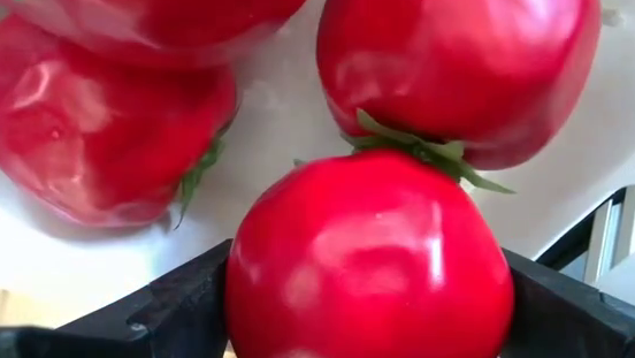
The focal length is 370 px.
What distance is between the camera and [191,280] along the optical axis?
7.8 cm

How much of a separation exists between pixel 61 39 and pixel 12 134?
27 millimetres

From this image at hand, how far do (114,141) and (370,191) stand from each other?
68mm

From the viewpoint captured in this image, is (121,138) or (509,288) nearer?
(509,288)

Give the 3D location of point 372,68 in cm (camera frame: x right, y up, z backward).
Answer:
(1.2, 2.4, -8.3)

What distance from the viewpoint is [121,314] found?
63 mm

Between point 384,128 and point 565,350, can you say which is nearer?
point 565,350

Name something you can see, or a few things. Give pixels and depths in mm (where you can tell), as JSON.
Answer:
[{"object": "red tomato", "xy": [369, 277], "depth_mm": 68}, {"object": "white basket", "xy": [274, 107]}]

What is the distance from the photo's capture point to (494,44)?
0.237 feet

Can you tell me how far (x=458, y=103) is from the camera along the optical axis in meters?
0.079

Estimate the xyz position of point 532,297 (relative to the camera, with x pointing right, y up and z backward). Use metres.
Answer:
(0.042, -0.023, -0.073)

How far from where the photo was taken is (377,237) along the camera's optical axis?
0.228 feet

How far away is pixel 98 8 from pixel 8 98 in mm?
40

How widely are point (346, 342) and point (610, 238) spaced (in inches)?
6.85

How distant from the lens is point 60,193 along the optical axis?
3.90 inches

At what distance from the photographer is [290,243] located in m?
0.072

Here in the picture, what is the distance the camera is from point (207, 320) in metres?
0.081
